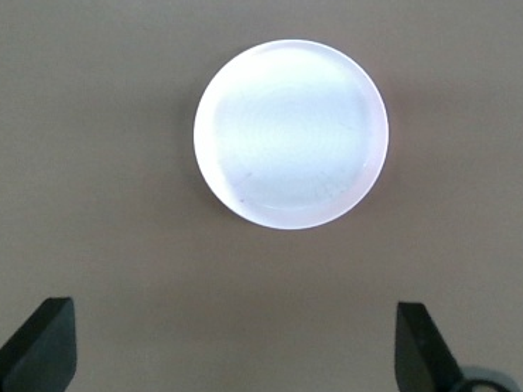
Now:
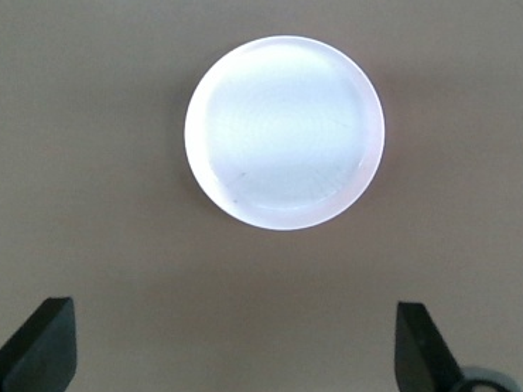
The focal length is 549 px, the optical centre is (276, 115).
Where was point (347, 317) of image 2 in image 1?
[349, 318]
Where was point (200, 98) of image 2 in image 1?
[209, 98]
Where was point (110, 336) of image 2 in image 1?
[116, 334]
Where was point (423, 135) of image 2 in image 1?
[426, 138]
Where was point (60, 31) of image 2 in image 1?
[73, 32]
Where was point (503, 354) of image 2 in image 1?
[504, 357]
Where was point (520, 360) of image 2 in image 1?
[520, 363]
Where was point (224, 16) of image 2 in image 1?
[233, 19]
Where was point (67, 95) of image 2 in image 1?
[79, 95]
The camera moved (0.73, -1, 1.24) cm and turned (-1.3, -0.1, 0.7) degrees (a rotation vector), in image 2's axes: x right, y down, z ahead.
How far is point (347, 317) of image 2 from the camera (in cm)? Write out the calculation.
Same point in image 1: (349, 318)
Lens distortion: small
Corrected for the turn = (349, 318) rotated by (1.3, 0.1, -0.7) degrees = (352, 303)
Shift in y = 303 - 317 = -14 px
Pixels from centre = 303 - 115 = 188 px
Depth = (focal length × move down - pixels from centre × move ahead) / shift = (549 × (-1) - 188 × 1.24) / (-14) = (-549 - 233.12) / (-14) = -782.12 / (-14) = 55.9 cm
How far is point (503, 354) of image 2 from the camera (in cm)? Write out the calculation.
Same point in image 1: (504, 357)
Lens distortion: small
Corrected for the turn = (504, 357) rotated by (1.3, 0.1, -0.7) degrees = (506, 340)
Shift in y = 340 - 354 = -14 px
Pixels from centre = 340 - 115 = 225 px
Depth = (focal length × move down - pixels from centre × move ahead) / shift = (549 × (-1) - 225 × 1.24) / (-14) = (-549 - 279) / (-14) = -828 / (-14) = 59.1 cm
